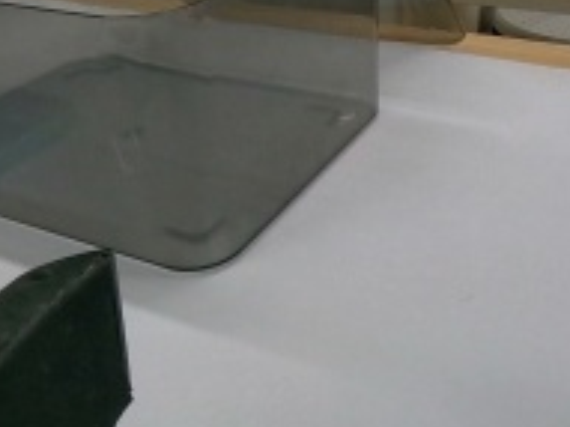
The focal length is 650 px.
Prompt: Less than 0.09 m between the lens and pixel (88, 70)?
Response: no

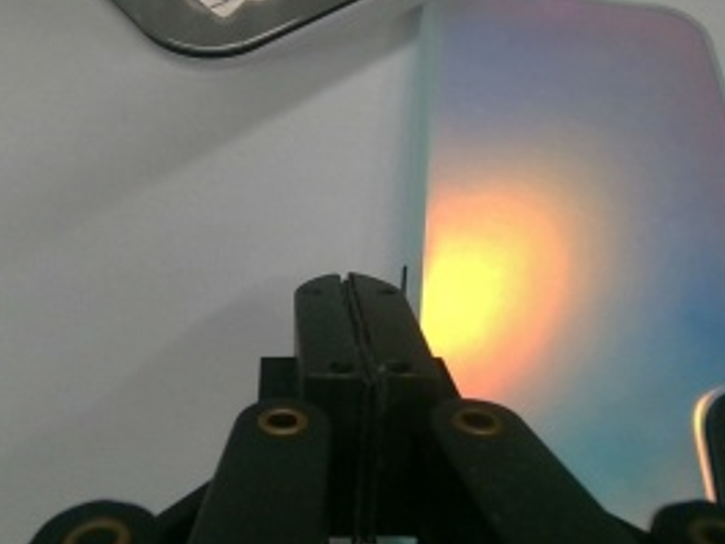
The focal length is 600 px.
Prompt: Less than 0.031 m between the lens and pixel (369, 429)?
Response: no

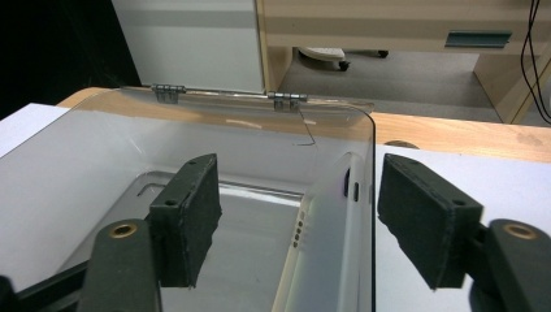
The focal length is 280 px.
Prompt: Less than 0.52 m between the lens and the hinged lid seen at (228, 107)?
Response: yes

